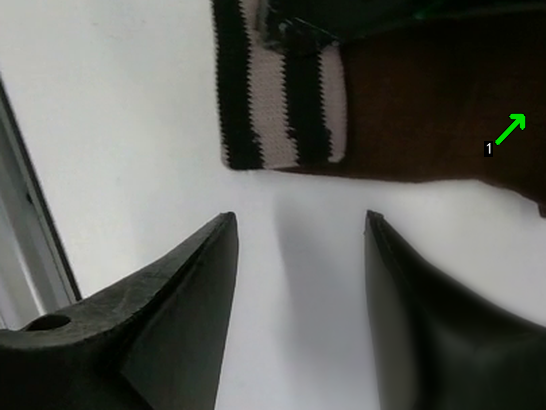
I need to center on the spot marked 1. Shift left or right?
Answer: right
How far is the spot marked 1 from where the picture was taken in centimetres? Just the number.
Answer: 16
